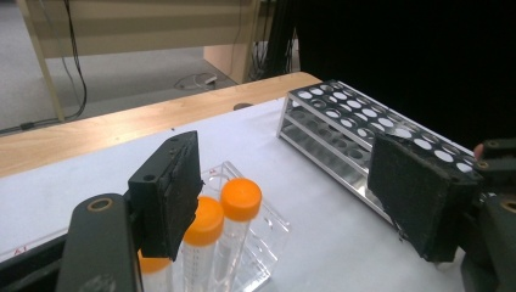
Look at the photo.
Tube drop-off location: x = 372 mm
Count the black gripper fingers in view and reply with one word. Two
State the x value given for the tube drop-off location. The tube drop-off location has an x value of 372 mm.
Grasp planning: width of the orange caps located at (x=241, y=198)? [cm] A rough figure will do. Say it as you would aloud. two centimetres
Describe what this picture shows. Two black gripper fingers reach over a white surface holding clear tubes with orange tops in a clear rack, with a rack full of round holes behind them.
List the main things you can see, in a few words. Gripper fingers, capped tubes, two racks, table, cables
